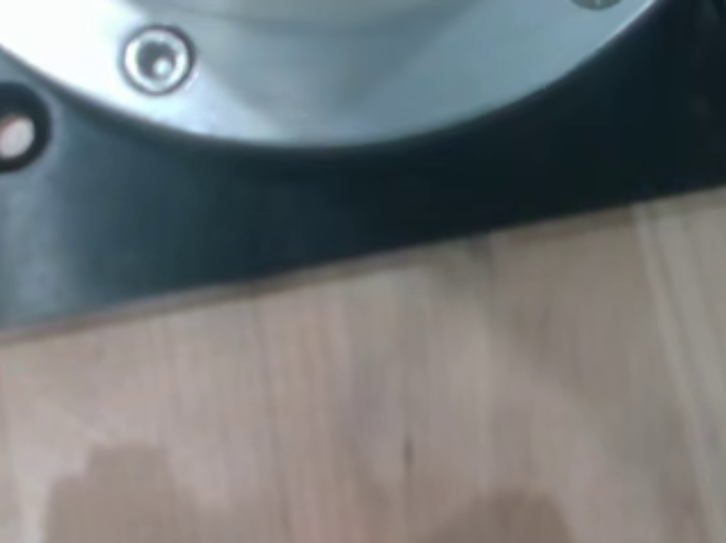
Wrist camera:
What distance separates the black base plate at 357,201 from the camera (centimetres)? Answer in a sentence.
Along the camera's viewing axis, the black base plate at 357,201 is 17.4 cm out.
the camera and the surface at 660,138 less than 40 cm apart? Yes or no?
yes
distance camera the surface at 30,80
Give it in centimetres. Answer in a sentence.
From the lens, the surface at 30,80 is about 17.7 cm away.
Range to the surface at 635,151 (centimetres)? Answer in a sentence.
The range from the camera to the surface at 635,151 is 17.3 cm.
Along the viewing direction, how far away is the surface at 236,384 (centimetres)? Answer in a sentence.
The z-distance from the camera to the surface at 236,384 is 17.8 cm.
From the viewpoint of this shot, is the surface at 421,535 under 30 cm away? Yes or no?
yes
